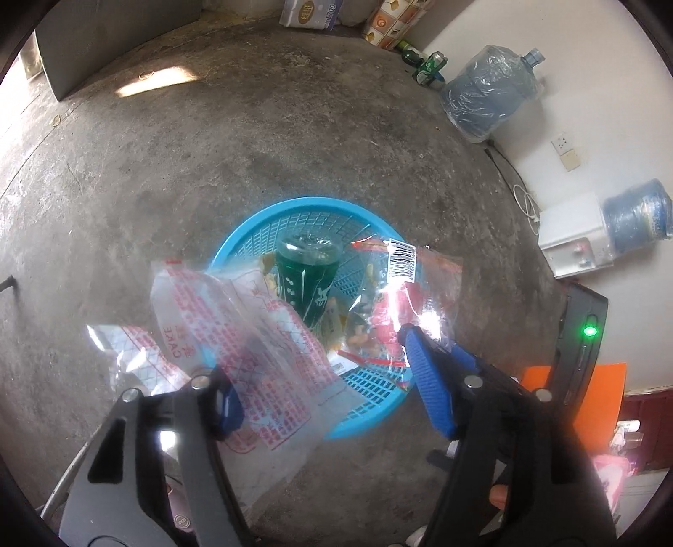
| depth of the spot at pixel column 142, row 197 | 35.7cm |
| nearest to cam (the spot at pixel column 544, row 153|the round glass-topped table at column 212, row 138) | can't see any round glass-topped table |
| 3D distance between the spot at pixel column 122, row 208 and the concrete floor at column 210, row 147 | 21.1cm |
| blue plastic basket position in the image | column 366, row 421 |
